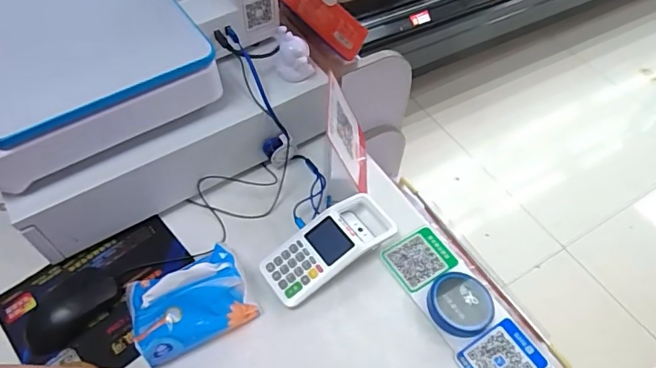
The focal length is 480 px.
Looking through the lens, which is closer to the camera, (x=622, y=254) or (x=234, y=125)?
(x=234, y=125)

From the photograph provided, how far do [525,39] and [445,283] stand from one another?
157.0cm

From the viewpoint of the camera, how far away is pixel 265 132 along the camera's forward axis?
25.09 inches

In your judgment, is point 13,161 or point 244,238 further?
point 244,238

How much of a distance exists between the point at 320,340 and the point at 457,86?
1456 mm

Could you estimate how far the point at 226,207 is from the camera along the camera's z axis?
66.0 centimetres

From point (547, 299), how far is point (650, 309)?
1.689ft

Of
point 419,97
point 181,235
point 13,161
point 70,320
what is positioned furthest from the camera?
point 419,97

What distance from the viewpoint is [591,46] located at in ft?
6.000

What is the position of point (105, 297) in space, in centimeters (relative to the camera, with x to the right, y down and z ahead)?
(-25.8, 13.2, 55.5)

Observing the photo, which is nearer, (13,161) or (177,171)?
(13,161)

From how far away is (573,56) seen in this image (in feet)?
6.026

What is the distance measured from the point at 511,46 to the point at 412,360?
63.80 inches

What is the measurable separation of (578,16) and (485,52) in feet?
1.288

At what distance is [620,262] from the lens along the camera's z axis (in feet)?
5.162

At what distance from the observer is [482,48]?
1.837 m

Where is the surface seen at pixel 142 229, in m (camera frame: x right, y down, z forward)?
(-0.243, 0.059, 0.628)

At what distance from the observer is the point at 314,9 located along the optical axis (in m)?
0.671

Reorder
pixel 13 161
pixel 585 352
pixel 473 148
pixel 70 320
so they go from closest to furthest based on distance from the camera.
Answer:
1. pixel 13 161
2. pixel 70 320
3. pixel 585 352
4. pixel 473 148

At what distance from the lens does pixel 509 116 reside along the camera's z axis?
1.920m

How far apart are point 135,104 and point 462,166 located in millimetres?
1255

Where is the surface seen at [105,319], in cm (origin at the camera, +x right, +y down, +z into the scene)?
(-25.9, 15.8, 55.9)

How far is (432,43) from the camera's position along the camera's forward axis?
1527 millimetres
